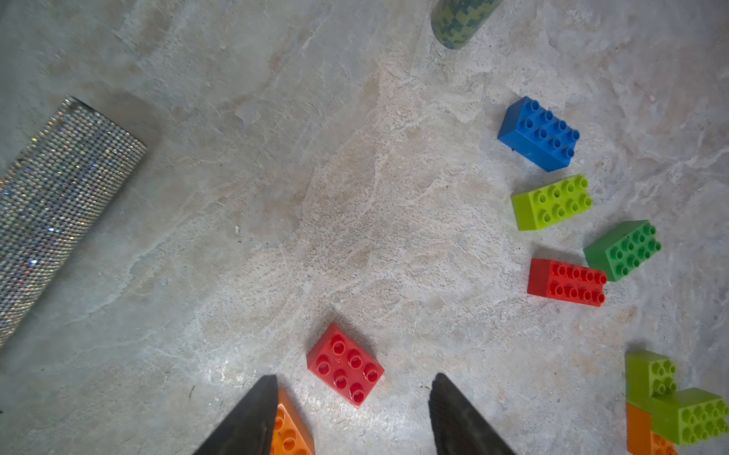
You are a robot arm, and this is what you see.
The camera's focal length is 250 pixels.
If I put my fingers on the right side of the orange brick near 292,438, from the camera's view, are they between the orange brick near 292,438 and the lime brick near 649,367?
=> Yes.
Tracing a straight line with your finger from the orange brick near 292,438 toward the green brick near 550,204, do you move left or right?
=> Right.
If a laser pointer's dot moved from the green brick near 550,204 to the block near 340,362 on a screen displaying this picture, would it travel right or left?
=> Left.
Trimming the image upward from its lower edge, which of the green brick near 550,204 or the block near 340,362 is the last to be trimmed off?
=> The green brick.
